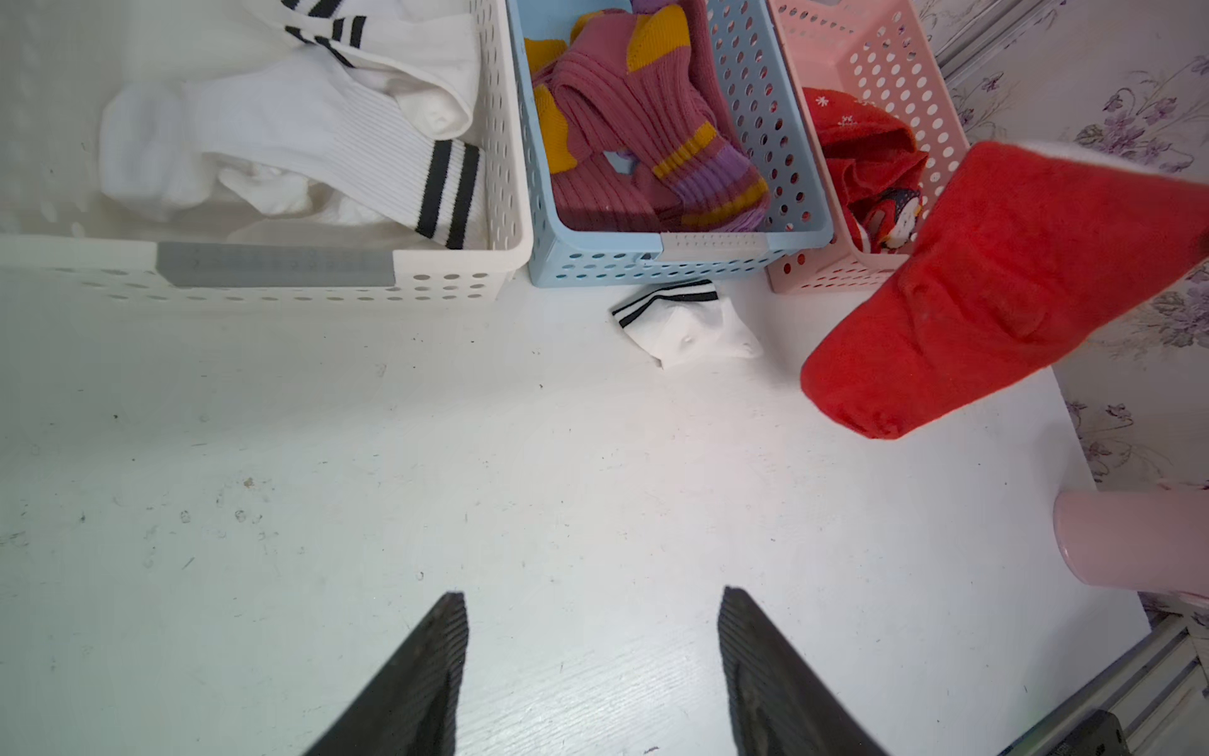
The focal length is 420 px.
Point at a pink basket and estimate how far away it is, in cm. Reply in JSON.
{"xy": [854, 45], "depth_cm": 47.9}
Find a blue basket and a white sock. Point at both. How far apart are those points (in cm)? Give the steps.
Blue basket: pixel (787, 234), depth ≈ 27.9 cm
White sock: pixel (682, 321), depth ≈ 29.8 cm
Gap across the image ≈ 8.4 cm
Depth gap = 29.8 - 27.9 = 1.9 cm
Total distance = sqrt(gap across the image^2 + depth gap^2) = sqrt(8.4^2 + 1.9^2) = 8.6 cm
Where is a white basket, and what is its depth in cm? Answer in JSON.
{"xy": [199, 35], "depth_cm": 25.7}
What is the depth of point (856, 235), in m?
0.37
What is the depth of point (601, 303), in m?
0.31
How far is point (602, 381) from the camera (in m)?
0.30
